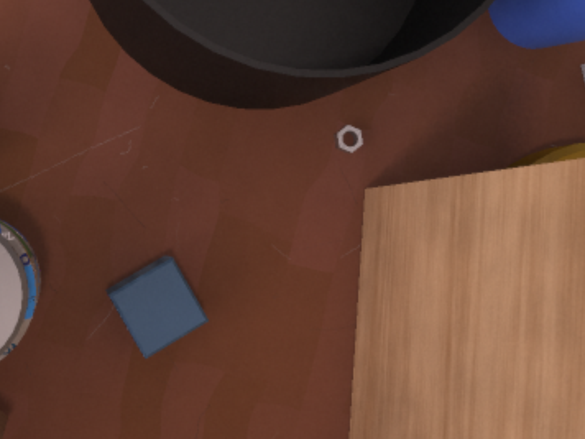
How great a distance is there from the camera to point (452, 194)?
373 millimetres

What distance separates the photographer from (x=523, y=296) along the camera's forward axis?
0.31 metres

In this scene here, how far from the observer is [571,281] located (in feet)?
0.94

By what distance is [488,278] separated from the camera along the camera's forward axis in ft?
1.11
